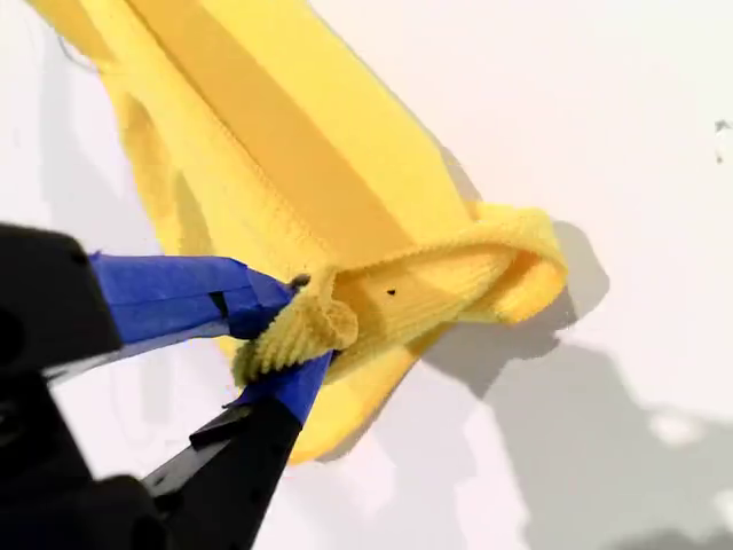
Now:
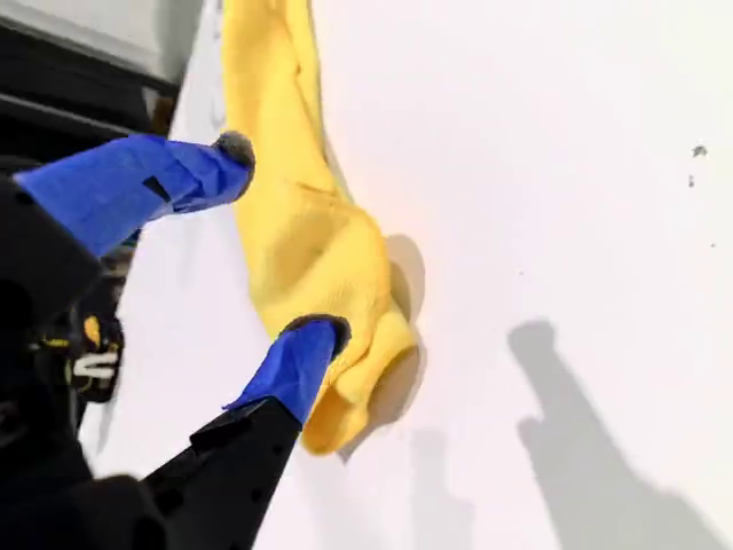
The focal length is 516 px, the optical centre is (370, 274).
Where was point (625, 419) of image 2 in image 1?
[662, 393]
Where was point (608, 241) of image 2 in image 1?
[605, 216]
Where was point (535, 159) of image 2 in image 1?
[498, 136]
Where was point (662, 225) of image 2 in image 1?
[663, 193]
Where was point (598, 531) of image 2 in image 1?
[656, 504]
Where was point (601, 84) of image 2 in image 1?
[562, 47]
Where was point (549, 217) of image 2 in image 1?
[528, 197]
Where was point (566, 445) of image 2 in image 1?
[601, 427]
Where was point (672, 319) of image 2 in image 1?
[693, 287]
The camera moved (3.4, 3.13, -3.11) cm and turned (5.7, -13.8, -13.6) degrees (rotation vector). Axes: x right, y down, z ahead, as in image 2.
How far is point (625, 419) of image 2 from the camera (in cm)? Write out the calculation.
In image 1: (662, 393)
Lens distortion: small
With the camera's turn undone = (662, 393) rotated by (-5.7, 13.8, 13.6) degrees = (817, 576)
Shift in x = 817 − 625 = 192 px
Pixels from centre = 817 − 370 = 447 px
Depth = (focal length × move right − pixels from centre × move ahead) ÷ shift = (516 × 3.4 − 447 × (-3.11)) ÷ 192 = (1754.4 − (-1390.17)) ÷ 192 = 3144.57 ÷ 192 = 16.4 cm
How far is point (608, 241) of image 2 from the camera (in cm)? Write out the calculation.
In image 1: (605, 216)
Lens distortion: small
With the camera's turn undone = (605, 216) rotated by (-5.7, 13.8, 13.6) degrees = (778, 344)
Shift in x = 778 − 608 = 170 px
Pixels from centre = 778 − 370 = 408 px
Depth = (focal length × move right − pixels from centre × move ahead) ÷ shift = (516 × 3.4 − 408 × (-3.11)) ÷ 170 = (1754.4 − (-1268.88)) ÷ 170 = 3023.28 ÷ 170 = 17.8 cm
